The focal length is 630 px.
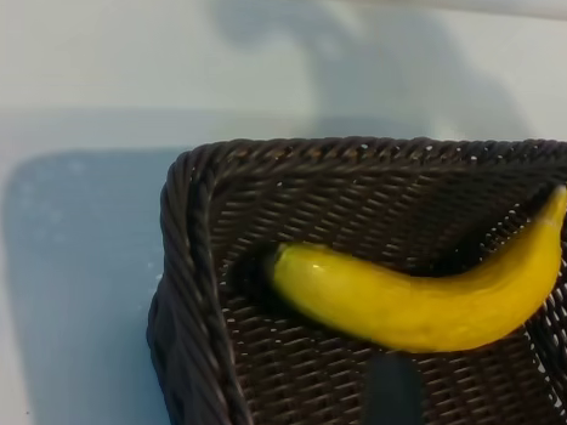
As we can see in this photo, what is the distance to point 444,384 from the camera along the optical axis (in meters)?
0.319

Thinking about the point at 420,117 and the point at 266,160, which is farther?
the point at 420,117

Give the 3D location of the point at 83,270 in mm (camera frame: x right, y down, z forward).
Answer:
(-83, 24, 267)

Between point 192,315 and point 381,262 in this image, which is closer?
point 192,315

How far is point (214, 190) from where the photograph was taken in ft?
0.704

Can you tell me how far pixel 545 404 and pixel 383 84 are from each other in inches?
8.60

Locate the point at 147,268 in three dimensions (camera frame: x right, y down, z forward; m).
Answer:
(-0.060, 0.025, 0.282)

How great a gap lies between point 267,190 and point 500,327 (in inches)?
5.40

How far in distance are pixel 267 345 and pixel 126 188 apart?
97 millimetres

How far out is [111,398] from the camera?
25.1 cm

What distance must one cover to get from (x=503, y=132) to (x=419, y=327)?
0.232 m

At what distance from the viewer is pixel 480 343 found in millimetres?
297

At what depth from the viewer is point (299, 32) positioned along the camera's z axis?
1.324 feet

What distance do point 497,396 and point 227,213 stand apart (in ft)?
0.603

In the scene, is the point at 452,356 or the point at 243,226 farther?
the point at 452,356

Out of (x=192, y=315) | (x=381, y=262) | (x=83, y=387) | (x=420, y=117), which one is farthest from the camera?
(x=420, y=117)

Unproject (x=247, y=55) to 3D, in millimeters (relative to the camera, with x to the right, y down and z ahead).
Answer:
(-22, -93, 371)

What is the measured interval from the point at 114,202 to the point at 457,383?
0.628 ft

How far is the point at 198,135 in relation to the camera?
0.328 metres

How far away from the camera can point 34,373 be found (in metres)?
0.241

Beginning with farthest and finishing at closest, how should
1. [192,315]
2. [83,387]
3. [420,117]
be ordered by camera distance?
[420,117] > [83,387] > [192,315]

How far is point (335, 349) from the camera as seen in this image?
301mm

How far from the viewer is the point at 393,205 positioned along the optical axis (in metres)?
0.288
